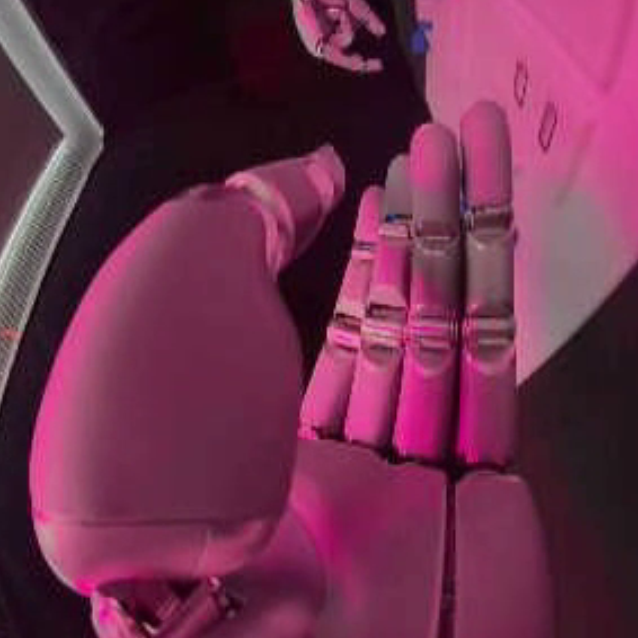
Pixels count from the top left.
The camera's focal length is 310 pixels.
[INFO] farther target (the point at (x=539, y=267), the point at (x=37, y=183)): The point at (x=37, y=183).
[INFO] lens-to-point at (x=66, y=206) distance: 1136mm.
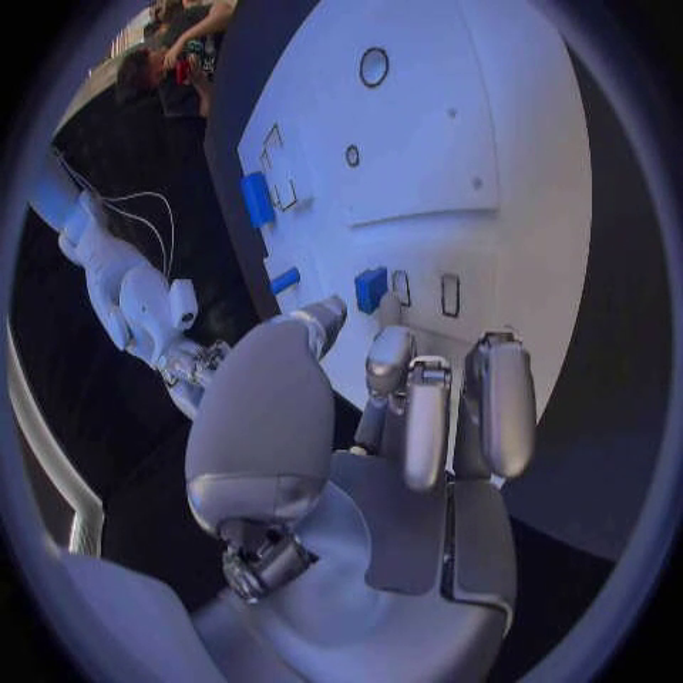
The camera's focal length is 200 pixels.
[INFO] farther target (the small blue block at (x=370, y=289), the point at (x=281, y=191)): The point at (x=281, y=191).
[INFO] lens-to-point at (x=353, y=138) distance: 105mm.
